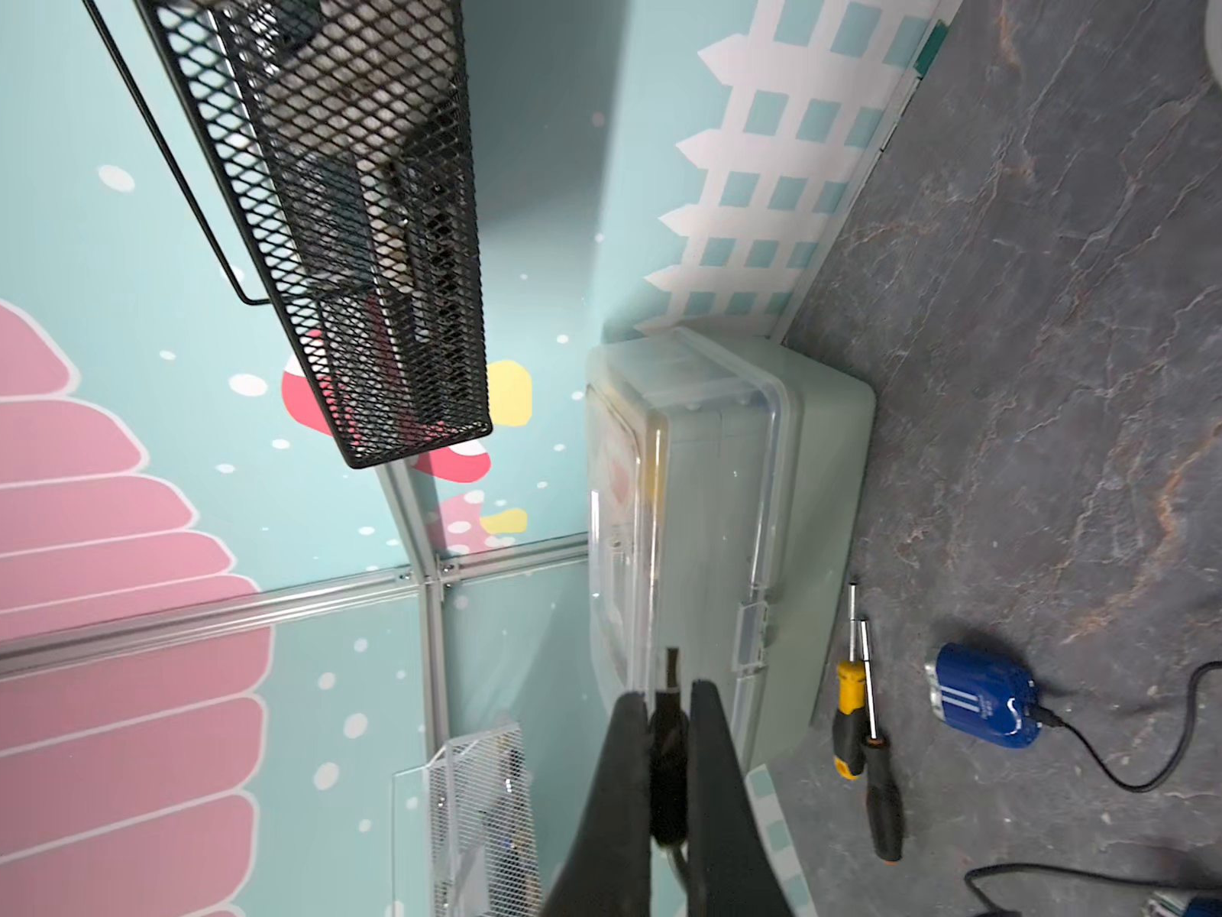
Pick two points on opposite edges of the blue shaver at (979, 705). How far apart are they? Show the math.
Physical size ≈ 5.5 cm
Opposite edges: (970, 735), (996, 656)
Apparent size = √((996 - 970)² + (735 - 656)²) = 83 px
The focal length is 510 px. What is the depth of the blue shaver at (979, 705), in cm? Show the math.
Distance = focal length · physical size / apparent size = 510 · 5.5 / 83 = 33.8 cm
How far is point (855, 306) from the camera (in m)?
0.462
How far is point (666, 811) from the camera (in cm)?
7.8
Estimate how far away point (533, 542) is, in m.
0.863
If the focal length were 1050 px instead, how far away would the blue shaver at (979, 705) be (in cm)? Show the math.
Distance = focal length · physical size / apparent size = 1050 · 5.5 / 83 = 69.6 cm
